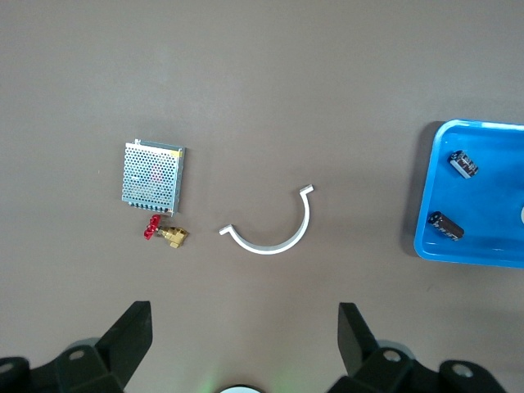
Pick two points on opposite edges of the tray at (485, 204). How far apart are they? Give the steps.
Physical size: about 26.3 cm
Edge pixels: (468, 263), (480, 121)
Size in pixels = sqrt((480 - 468)^2 + (263 - 121)^2) = 143 px
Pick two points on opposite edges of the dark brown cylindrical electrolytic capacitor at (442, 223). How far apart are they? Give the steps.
Physical size: about 6.9 cm
Edge pixels: (430, 214), (461, 237)
Size in pixels = sqrt((461 - 430)^2 + (237 - 214)^2) = 39 px
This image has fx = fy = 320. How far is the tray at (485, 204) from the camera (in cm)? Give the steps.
Depth = focal length * physical size / size in pixels = 320 * 26.3 / 143 = 58.9 cm
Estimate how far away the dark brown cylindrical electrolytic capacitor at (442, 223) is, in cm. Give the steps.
Depth = focal length * physical size / size in pixels = 320 * 6.9 / 39 = 56.6 cm
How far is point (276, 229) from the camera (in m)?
0.632
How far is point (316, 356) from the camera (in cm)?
68.7
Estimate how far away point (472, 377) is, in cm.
9.2
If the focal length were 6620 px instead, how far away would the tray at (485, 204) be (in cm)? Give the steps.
Depth = focal length * physical size / size in pixels = 6620 * 26.3 / 143 = 1217.5 cm
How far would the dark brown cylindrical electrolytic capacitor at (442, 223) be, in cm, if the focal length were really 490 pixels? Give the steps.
Depth = focal length * physical size / size in pixels = 490 * 6.9 / 39 = 86.7 cm
